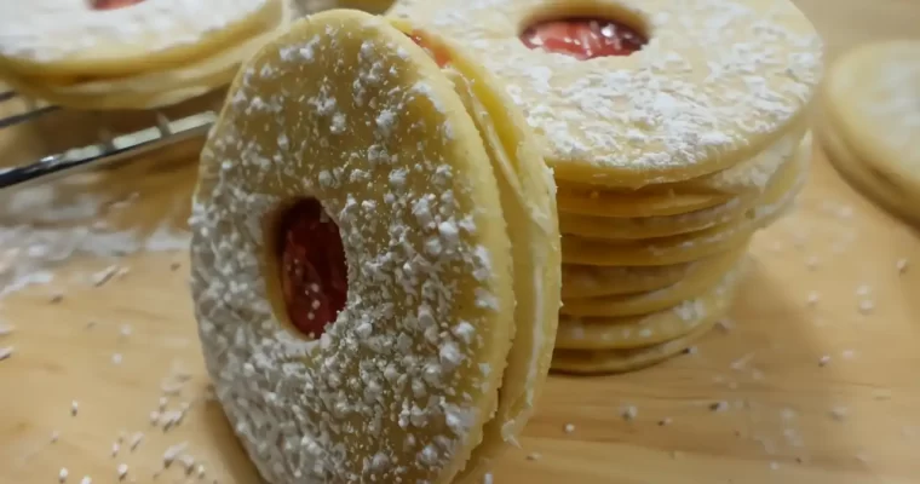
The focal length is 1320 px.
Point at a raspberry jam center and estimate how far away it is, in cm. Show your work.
Location: (311, 268)
Endpoints: (306, 200), (317, 336)
Span in the image = sqrt((317 - 306)**2 + (336 - 200)**2) = 136 px
Physical span ~ 1.9 cm
Distance from the camera = focal length * physical span / span in the image = 1320 * 1.9 / 136 = 18.4 cm
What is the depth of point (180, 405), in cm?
19.9
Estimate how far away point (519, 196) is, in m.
0.155
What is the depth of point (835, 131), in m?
0.243
